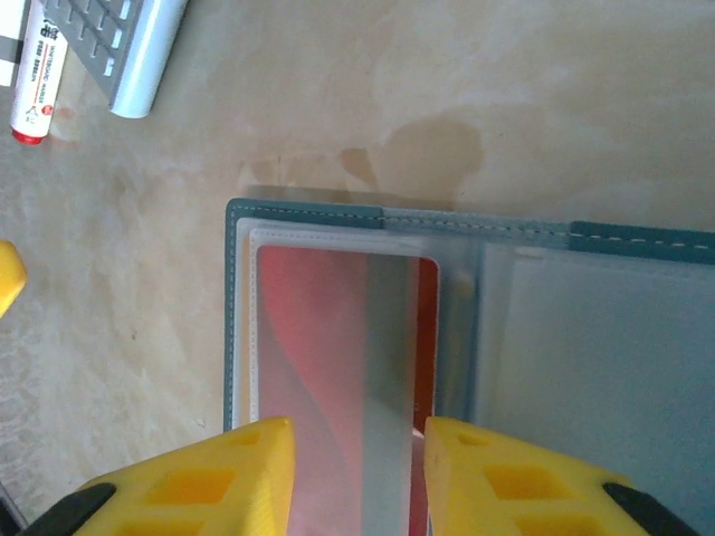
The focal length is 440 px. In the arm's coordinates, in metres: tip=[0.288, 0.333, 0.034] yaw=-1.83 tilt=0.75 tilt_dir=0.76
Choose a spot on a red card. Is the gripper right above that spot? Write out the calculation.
Red card: pixel (335, 335)
Going straight down, the gripper lands at: (401, 414)
Gap right in the image ≈ -0.019 m
Gap up in the image ≈ 0.017 m
Image right, in the arm's axes = (cos(yaw), sin(yaw)) = (cos(-1.83), sin(-1.83)) = (-0.256, -0.967)
Image up, in the arm's axes = (-sin(yaw), cos(yaw)) = (0.967, -0.256)
Move = gap right × image right + gap up × image up = -0.019 × (-0.256, -0.967) + 0.017 × (0.967, -0.256) = (0.021, 0.014) m
Target = tip + move = (0.288, 0.333) + (0.021, 0.014) = (0.309, 0.347) m
Length of the move = √(0.021² + 0.014²) = 0.025 m
Lined up (within 0.02 m)? 0.025 ≥ 0.02, so no
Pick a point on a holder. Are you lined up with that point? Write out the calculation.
Holder: pixel (238, 324)
Going straight down, the gripper lands at: (401, 414)
Gap right in the image ≈ -0.062 m
Gap up in the image ≈ 0.015 m
Image right, in the arm's axes = (cos(yaw), sin(yaw)) = (cos(-1.83), sin(-1.83)) = (-0.256, -0.967)
Image up, in the arm's axes = (-sin(yaw), cos(yaw)) = (0.967, -0.256)
Move = gap right × image right + gap up × image up = -0.062 × (-0.256, -0.967) + 0.015 × (0.967, -0.256) = (0.030, 0.056) m
Target = tip + move = (0.288, 0.333) + (0.030, 0.056) = (0.318, 0.389) m
Length of the move = √(0.030² + 0.056²) = 0.064 m
Lined up (within 0.02 m)? 0.064 ≥ 0.02, so no
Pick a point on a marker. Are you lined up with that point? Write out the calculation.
Marker: pixel (37, 73)
Going straight down, the gripper lands at: (401, 414)
Gap right in the image ≈ -0.199 m
Gap up in the image ≈ 0.122 m
Image right, in the arm's axes = (cos(yaw), sin(yaw)) = (cos(-1.83), sin(-1.83)) = (-0.256, -0.967)
Image up, in the arm's axes = (-sin(yaw), cos(yaw)) = (0.967, -0.256)
Move = gap right × image right + gap up × image up = -0.199 × (-0.256, -0.967) + 0.122 × (0.967, -0.256) = (0.169, 0.161) m
Target = tip + move = (0.288, 0.333) + (0.169, 0.161) = (0.457, 0.494) m
Length of the move = √(0.169² + 0.161²) = 0.233 m
Lined up (within 0.02 m)? 0.233 ≥ 0.02, so no
